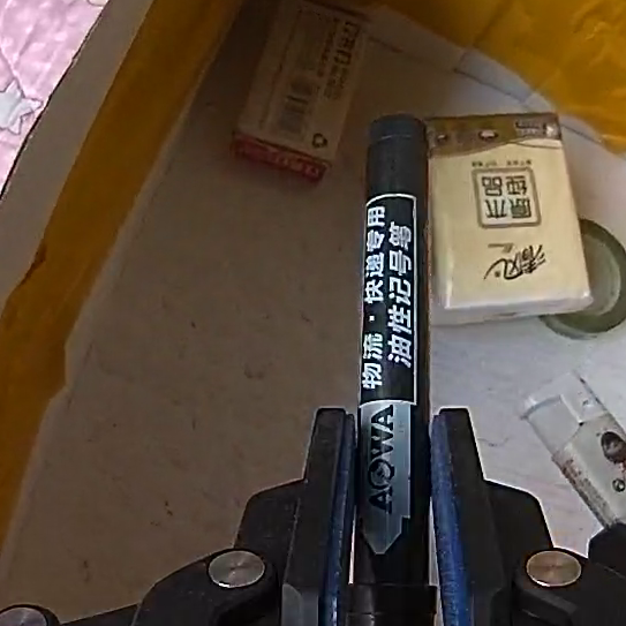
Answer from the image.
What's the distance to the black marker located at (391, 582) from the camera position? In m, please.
Roughly 0.108m.
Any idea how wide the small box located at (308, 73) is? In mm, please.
I'd say 37mm.
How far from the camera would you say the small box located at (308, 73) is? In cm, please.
Its depth is about 26.0cm.
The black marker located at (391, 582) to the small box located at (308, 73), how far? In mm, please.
Close to 196mm.
